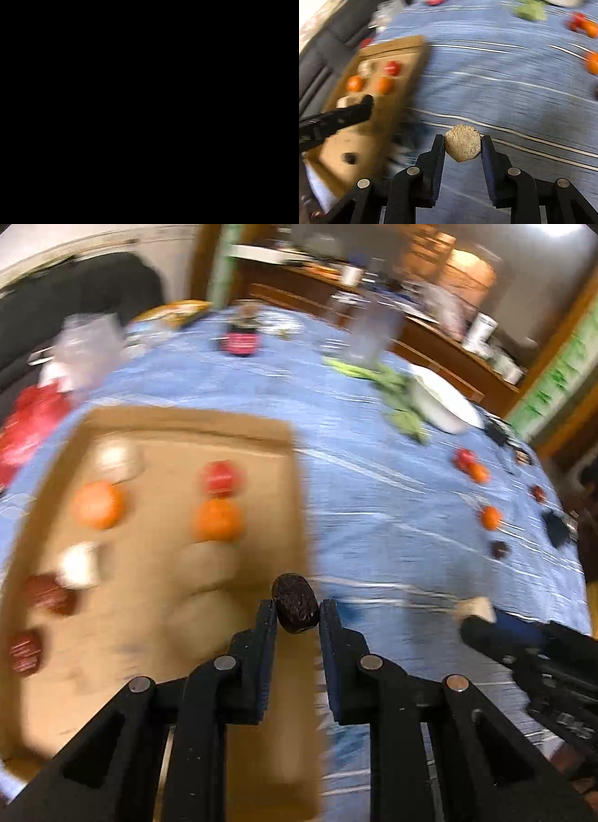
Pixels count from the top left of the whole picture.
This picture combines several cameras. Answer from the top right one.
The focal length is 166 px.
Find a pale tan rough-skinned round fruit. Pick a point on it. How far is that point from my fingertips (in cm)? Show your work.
Where the fingertips would meet: at (462, 142), depth ≈ 12.9 cm
Pale tan rough-skinned round fruit: at (462, 146), depth ≈ 11.3 cm
Ahead = object depth − fingertip depth = 11.3 − 12.9 = -1.6 cm
Right of the fingertips ≈ 0.0 cm
Down from the fingertips ≈ -0.1 cm
Distance = √(ahead² + right² + down²) = √((-1.6)² + 0.0² + (-0.1)²) = 1.6 cm
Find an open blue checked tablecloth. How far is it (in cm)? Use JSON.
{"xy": [517, 77], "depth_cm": 21.8}
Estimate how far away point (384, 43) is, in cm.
31.9
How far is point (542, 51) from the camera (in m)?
0.230
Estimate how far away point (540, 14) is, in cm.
27.2
